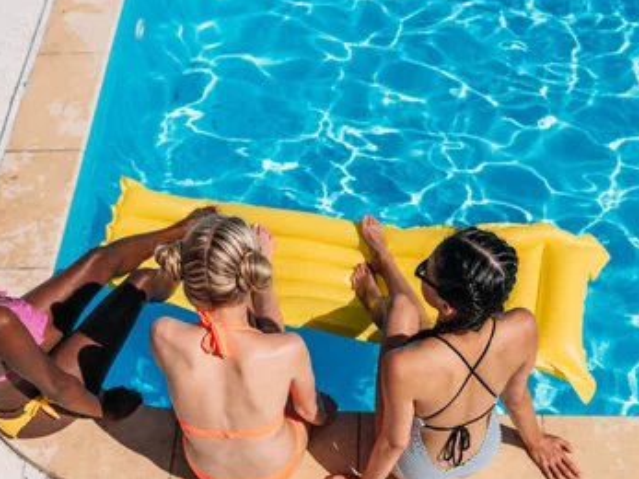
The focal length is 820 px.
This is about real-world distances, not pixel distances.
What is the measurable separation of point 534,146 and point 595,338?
1642mm

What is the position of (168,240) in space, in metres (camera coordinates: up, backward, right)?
(-0.01, -4.50, -0.82)

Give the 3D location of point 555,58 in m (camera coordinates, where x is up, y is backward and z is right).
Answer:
(1.48, -6.70, 1.92)

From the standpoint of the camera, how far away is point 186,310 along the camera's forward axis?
202 inches

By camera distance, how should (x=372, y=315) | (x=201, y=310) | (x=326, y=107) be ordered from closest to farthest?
(x=201, y=310) → (x=372, y=315) → (x=326, y=107)

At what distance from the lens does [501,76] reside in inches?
260

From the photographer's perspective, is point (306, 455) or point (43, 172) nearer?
point (306, 455)

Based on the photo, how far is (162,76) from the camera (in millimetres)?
6762

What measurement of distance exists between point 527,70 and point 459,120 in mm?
805

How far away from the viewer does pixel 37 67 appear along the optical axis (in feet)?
19.6

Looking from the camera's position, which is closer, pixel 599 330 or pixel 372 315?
pixel 372 315

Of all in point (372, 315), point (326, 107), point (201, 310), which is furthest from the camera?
point (326, 107)

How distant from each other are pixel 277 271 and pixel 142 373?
113 cm

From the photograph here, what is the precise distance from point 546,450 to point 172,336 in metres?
1.90

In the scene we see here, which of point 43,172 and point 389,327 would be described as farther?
point 43,172

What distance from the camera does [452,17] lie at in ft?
23.0

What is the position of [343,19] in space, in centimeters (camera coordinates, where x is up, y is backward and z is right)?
(188, -707, 21)

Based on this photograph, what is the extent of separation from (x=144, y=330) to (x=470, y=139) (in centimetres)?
282

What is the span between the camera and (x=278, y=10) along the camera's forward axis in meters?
7.16

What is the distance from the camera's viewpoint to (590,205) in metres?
5.84

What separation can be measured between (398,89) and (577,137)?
56.3 inches

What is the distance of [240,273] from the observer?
2.97m

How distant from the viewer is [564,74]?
6.59 m
